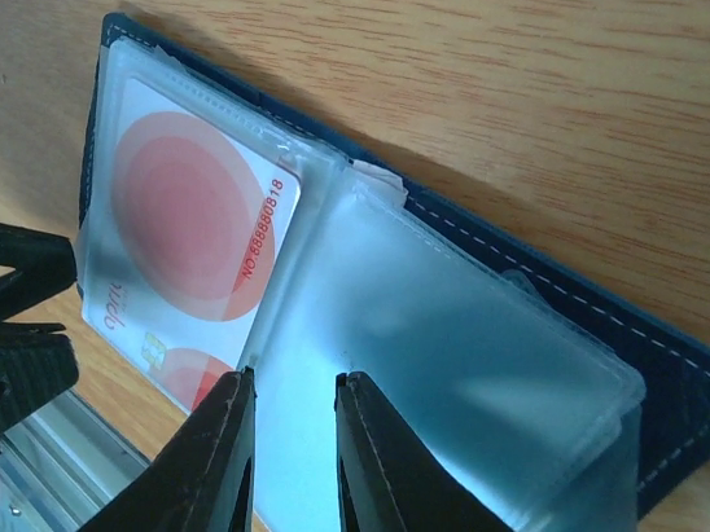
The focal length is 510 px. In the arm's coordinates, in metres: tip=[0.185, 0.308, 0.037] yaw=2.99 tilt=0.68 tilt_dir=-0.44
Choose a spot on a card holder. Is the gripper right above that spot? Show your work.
Card holder: pixel (389, 285)
Where the gripper would land: (337, 365)
Error right in the image ≈ 0.010 m
Error up in the image ≈ 0.021 m
Image right, in the arm's axes = (cos(yaw), sin(yaw)) = (cos(2.99), sin(2.99)) = (-0.989, 0.151)
Image up, in the arm's axes = (-sin(yaw), cos(yaw)) = (-0.151, -0.989)
Move = error right · image right + error up · image up = 0.010 · (-0.989, 0.151) + 0.021 · (-0.151, -0.989) = (-0.013, -0.019) m
Target = tip + move = (0.185, 0.308) + (-0.013, -0.019) = (0.172, 0.289) m
Length of the move = √((-0.013)² + (-0.019)²) = 0.023 m
Lined up (within 0.02 m)? 0.023 ≥ 0.02, so no
